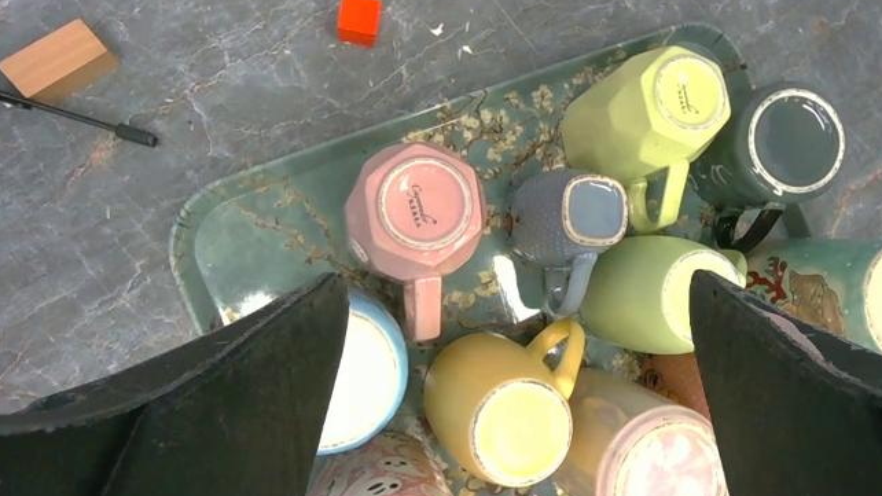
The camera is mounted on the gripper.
Compare the green mug at <632, 311> and the blue mug at <374, 362>: which one is farther from the gripper's fingertips?
green mug

Relative position in the image: is the green mug at <632, 311> right or left of the pink mug at <414, 208>?
right

Given the pink mug at <414, 208>, is the blue mug at <374, 362> down or up from it in the picture?
down

Considering the location of the blue mug at <374, 362>, what displacement along the camera's left/right, up/down and forward/back would the teal flowered tray at <257, 238> need to reach it? In centimetres, please.
9.3 to the right / 6.0 down / 7.2 back

